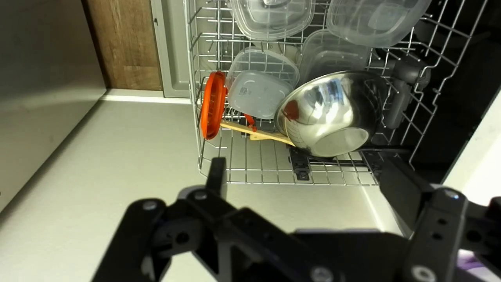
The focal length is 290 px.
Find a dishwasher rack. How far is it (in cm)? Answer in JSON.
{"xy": [190, 63], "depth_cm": 55.6}
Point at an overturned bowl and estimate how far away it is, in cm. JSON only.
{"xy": [330, 111], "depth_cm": 64.0}
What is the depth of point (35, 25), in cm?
79.0
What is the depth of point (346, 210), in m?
0.813
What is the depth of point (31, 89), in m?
0.779
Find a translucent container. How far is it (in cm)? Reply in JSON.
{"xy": [260, 99], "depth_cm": 67.5}
